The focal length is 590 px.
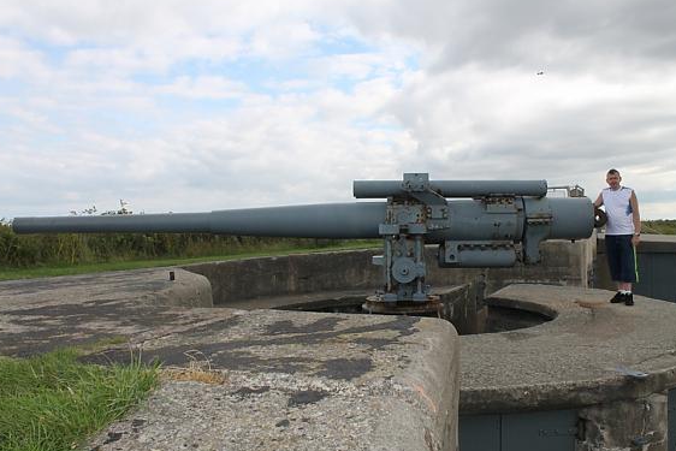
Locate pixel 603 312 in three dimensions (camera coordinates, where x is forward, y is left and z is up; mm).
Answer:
(5101, -2293, -749)

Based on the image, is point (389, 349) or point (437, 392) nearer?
point (437, 392)

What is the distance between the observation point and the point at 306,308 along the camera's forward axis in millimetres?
7761

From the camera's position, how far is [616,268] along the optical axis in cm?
539

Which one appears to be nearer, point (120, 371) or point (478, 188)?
point (120, 371)

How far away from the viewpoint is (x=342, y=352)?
2.14 metres

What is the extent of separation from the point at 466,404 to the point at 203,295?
10.2 ft

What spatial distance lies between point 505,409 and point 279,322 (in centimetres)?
123

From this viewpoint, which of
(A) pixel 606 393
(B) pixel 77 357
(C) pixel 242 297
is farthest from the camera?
(C) pixel 242 297

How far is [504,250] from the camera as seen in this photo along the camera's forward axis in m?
4.72

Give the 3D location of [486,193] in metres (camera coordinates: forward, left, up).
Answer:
(4.61, -1.16, 0.25)

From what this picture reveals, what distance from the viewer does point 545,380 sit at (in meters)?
3.03

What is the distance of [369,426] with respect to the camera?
4.80 ft

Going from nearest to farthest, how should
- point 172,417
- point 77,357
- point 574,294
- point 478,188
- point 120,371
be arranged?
point 172,417, point 120,371, point 77,357, point 478,188, point 574,294

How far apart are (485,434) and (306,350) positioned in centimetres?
143

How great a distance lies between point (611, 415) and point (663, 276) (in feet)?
26.8

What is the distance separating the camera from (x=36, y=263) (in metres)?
9.11

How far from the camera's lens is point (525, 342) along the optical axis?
395 cm

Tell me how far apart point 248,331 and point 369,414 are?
1211mm

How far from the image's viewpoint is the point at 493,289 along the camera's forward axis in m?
8.91

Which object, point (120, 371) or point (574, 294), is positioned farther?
point (574, 294)

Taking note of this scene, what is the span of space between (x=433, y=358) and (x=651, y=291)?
9.74m

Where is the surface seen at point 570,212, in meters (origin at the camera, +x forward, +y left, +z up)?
(4.83, -1.90, 0.11)
